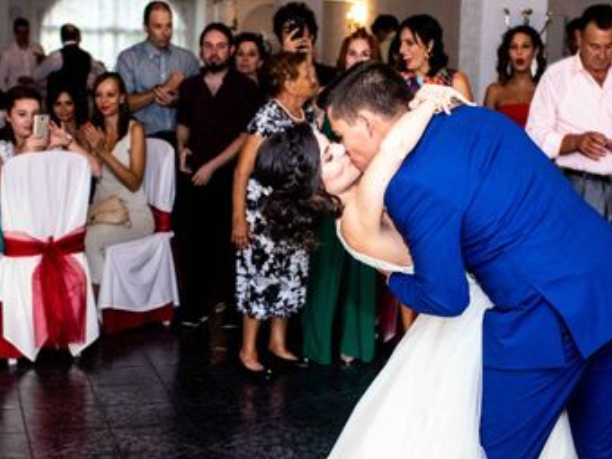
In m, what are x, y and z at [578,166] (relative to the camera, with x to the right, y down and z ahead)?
(1.21, -0.28, 5.48)

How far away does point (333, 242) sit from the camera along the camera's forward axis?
238 inches

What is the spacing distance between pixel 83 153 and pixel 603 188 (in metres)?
2.65

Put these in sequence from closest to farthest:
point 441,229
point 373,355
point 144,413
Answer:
point 441,229
point 144,413
point 373,355

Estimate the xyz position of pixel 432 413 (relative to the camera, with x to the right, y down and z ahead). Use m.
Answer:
(0.30, 0.44, 2.89)

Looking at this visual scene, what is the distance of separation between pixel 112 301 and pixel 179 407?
1.52 metres

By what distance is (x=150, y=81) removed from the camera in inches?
312

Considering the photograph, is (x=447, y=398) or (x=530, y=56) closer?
(x=447, y=398)

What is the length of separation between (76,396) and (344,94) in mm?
3025

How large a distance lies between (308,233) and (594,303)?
1640 millimetres

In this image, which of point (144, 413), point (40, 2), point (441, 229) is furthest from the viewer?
point (40, 2)

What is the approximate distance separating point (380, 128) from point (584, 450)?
3.05 ft

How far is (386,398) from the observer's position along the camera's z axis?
296cm

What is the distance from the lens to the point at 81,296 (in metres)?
6.07

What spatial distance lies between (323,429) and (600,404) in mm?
2243

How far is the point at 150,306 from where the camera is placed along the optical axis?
6859 millimetres

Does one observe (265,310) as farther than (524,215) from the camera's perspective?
Yes

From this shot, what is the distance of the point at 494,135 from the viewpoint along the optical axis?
9.09ft

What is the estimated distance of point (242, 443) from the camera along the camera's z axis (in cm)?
481

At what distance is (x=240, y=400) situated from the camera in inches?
214

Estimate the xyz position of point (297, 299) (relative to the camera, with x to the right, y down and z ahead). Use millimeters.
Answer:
(-39, 339, 5887)

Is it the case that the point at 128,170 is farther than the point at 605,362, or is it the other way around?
the point at 128,170

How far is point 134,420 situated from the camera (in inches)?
201
